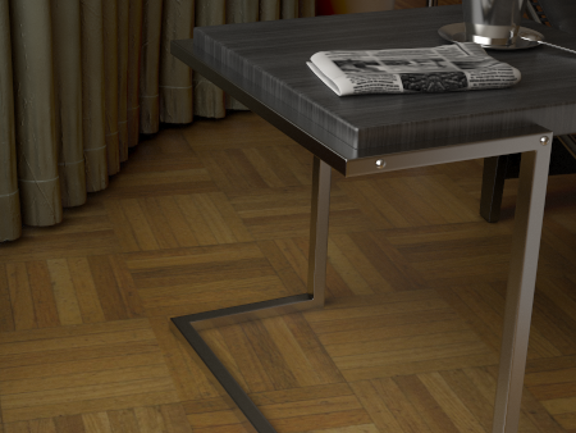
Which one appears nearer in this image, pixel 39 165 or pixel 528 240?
pixel 528 240

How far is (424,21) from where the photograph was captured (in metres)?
1.75

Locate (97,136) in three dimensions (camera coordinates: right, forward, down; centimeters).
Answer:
(-40, 233, -17)

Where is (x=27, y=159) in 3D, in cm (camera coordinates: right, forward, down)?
(-50, 214, -11)

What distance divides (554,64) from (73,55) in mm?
1010

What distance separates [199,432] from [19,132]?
0.78m

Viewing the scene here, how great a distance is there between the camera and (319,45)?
5.23ft

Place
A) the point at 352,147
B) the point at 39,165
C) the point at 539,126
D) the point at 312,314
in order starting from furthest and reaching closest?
the point at 39,165 → the point at 312,314 → the point at 539,126 → the point at 352,147

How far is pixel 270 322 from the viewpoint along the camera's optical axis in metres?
1.93

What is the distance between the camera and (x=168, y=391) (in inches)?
67.6

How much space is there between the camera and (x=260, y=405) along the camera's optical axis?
1695 mm

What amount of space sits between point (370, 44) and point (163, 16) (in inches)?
46.5

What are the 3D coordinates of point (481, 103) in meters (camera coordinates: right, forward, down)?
(0.23, 1.37, -0.14)

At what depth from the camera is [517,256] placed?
143 cm

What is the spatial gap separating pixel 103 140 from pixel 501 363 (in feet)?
3.69

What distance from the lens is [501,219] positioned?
2.37 m

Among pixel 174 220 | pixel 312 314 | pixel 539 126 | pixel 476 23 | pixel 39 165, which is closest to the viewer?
pixel 539 126

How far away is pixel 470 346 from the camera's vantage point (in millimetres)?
1886

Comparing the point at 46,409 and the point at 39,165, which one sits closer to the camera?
the point at 46,409

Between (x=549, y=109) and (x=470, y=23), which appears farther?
(x=470, y=23)

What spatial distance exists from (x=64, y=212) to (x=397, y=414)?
924 mm

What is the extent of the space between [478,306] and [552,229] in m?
0.40

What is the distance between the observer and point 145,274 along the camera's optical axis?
6.78 ft
